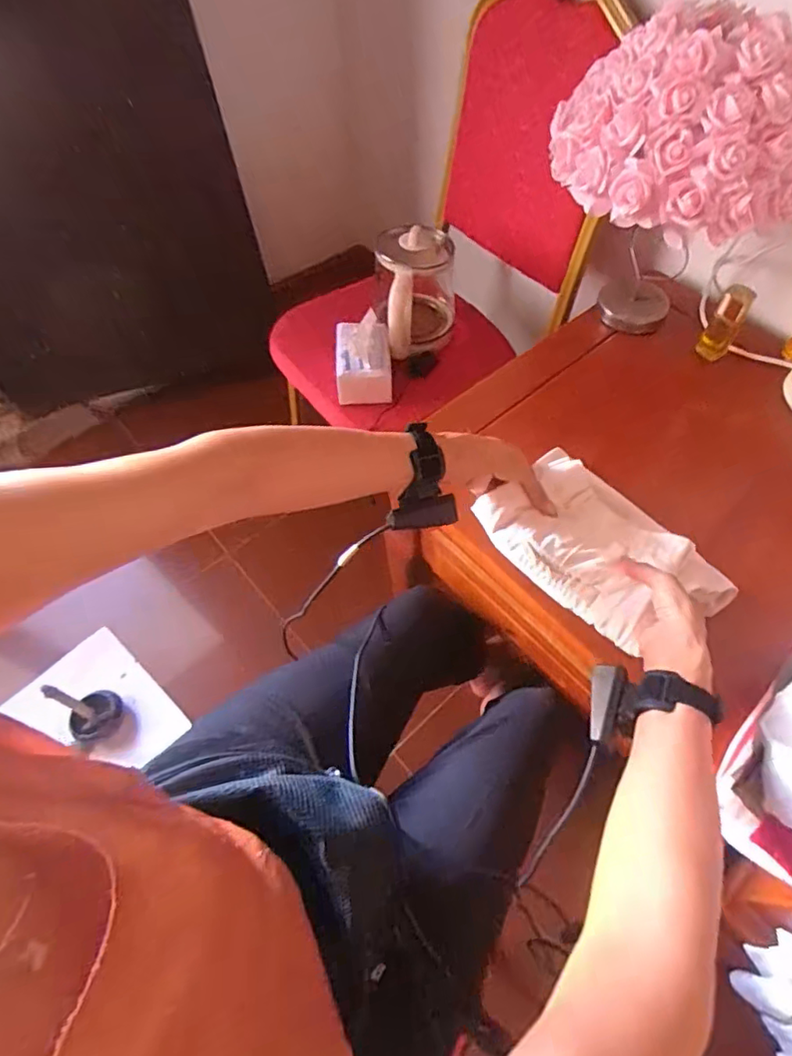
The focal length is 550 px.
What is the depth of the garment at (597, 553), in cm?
61.4
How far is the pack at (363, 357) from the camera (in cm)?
96.6
